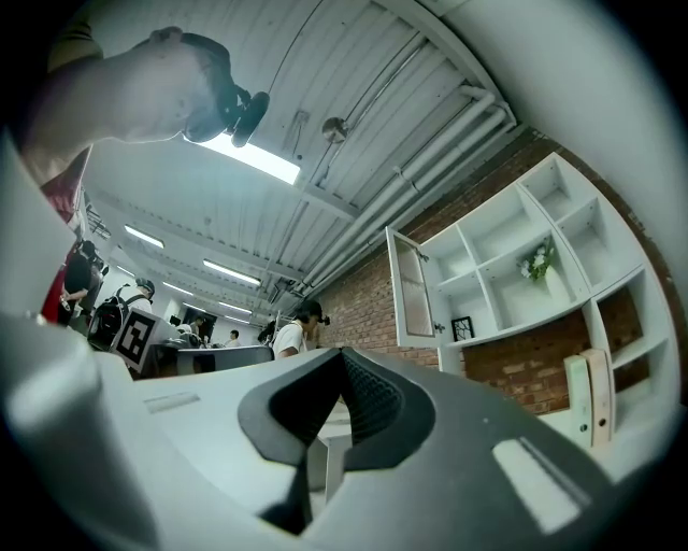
**Give the range difference of the surface at (337, 246) relative to the surface at (435, 250). (Unit: m) Tell me briefly.**
0.95 meters, approximately.

**From the camera's point of view, is the surface at (372, 185) or the surface at (355, 292) farther away? Tell me briefly.**
My answer is the surface at (355, 292).

**Checking: how far is the surface at (278, 296) from my camera right now, in m? Tell me briefly.**
Maybe 3.57 meters.

**Given the surface at (248, 273) and the surface at (471, 250), return the one farther from the camera. Tell me briefly.**
The surface at (248, 273), it's more distant.

**Distance between the surface at (471, 250) and the surface at (435, 250) please
(Unit: m) Tell me briefly.**
Around 0.29 meters.

**Can you measure the surface at (278, 296) to the surface at (372, 185), in m? Tell me briefly.**
I'd say 3.04 meters.

